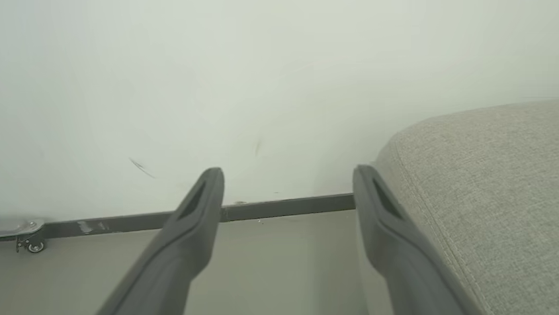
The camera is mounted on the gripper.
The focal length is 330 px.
Q: Find the real distance, not the image one, between point (417, 46) and point (374, 71). I need it in inches.
A: 3.3
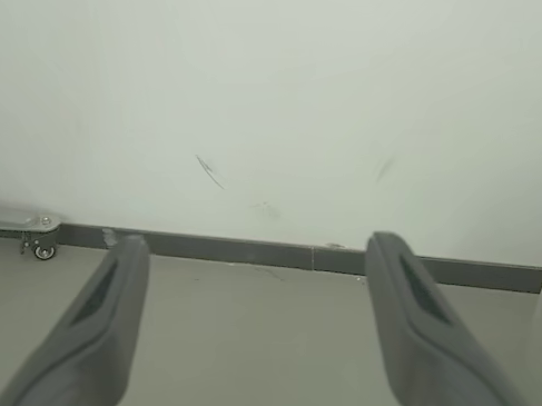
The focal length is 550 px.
Q: Find the real distance, not the image one, between point (344, 100) and point (252, 30). I need it in inches.
A: 6.0
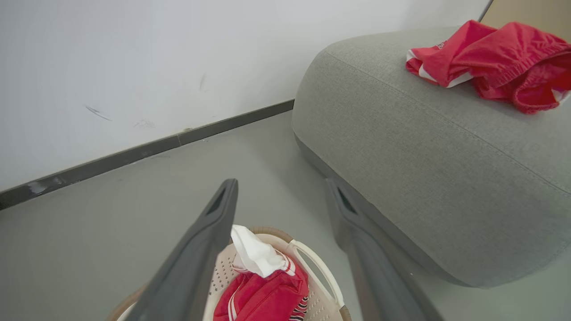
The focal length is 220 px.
Q: Find the real distance, not the image one, between point (230, 262) and point (194, 262). I need it in inches.
A: 14.5
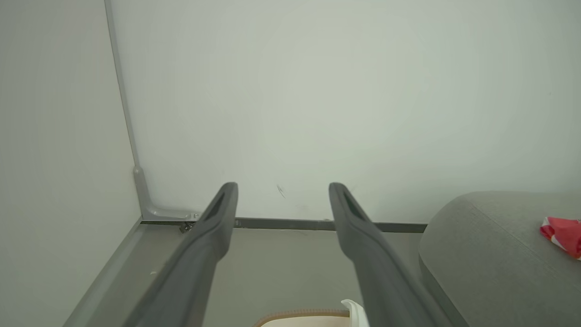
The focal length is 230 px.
Q: Find the real distance, not the image one, between point (333, 79) and point (36, 49). I need it in inches.
A: 27.2
